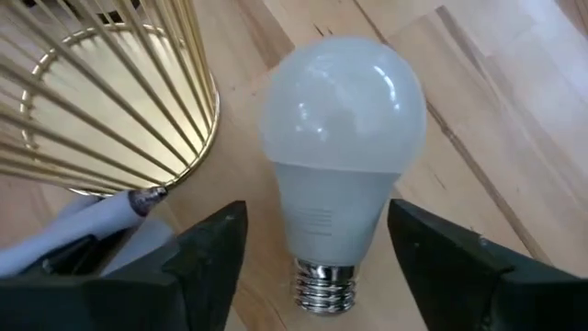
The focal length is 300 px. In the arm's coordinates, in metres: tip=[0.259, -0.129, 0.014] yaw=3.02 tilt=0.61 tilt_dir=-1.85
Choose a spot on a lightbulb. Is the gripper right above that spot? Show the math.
Lightbulb: at (344, 125)
Spot straight below the gripper: (321, 216)
Offset right in the picture ≈ 0.002 m
Offset up in the picture ≈ 0.025 m
Picture right, in the arm's axes = (cos(yaw), sin(yaw)) = (cos(3.02), sin(3.02)) = (-0.993, 0.121)
Picture up, in the arm's axes = (-sin(yaw), cos(yaw)) = (-0.121, -0.993)
Move = offset right × picture right + offset up × picture up = 0.002 × (-0.993, 0.121) + 0.025 × (-0.121, -0.993) = (-0.005, -0.025) m
Goal = tip + move = (0.259, -0.129) + (-0.005, -0.025) = (0.254, -0.154) m
Length of the move = √((-0.005)² + (-0.025)²) = 0.025 m
Lined up (within 0.02 m)? 0.025 ≥ 0.02, so no
